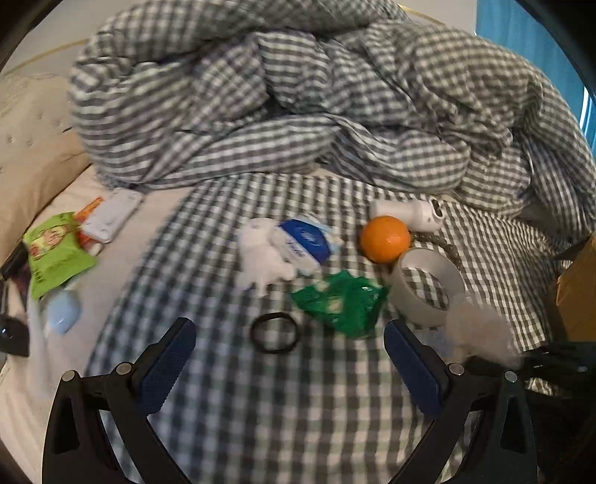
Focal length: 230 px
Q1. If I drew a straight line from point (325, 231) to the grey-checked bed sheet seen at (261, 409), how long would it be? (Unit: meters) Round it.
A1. 0.18

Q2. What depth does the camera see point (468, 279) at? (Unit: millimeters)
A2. 228

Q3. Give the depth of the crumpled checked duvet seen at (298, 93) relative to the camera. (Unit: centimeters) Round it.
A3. 29

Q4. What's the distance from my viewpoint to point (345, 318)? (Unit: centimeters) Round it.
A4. 17

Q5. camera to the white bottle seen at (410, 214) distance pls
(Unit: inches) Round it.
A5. 10

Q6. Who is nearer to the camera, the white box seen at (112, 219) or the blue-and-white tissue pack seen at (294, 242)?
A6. blue-and-white tissue pack

